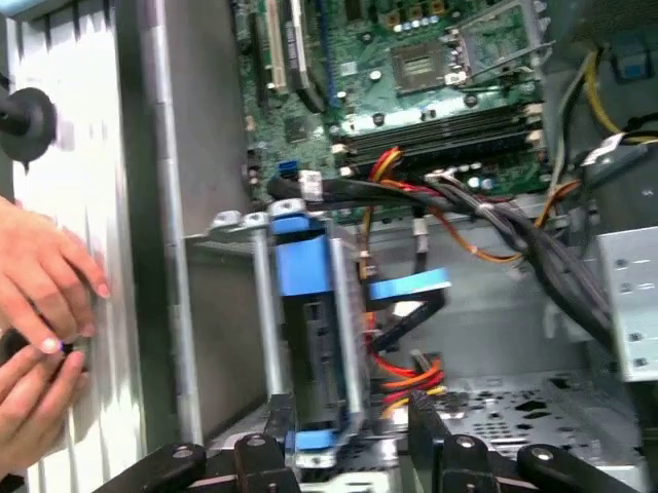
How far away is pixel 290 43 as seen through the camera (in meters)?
0.290

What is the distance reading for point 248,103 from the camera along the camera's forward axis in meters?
0.370

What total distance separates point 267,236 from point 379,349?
0.310 ft

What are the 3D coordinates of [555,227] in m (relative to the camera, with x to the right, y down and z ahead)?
(0.157, -0.016, 0.279)

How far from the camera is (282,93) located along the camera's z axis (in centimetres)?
36.0

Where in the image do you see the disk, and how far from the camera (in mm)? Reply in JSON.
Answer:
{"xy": [306, 309], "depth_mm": 205}

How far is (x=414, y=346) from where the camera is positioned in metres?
0.337

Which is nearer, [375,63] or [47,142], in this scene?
[375,63]

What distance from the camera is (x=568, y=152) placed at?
0.992 ft

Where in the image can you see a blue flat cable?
(411, 289)

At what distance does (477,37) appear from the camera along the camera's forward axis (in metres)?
0.324

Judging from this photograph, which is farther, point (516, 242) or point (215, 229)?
point (516, 242)

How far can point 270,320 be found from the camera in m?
0.207

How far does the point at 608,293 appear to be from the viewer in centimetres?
17.0

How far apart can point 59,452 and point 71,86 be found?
389 mm

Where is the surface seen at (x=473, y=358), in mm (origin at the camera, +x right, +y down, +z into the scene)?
(118, 87, 327)

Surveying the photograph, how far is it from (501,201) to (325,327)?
19.1cm

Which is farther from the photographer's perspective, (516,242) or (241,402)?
(241,402)

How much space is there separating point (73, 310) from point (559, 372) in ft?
1.402
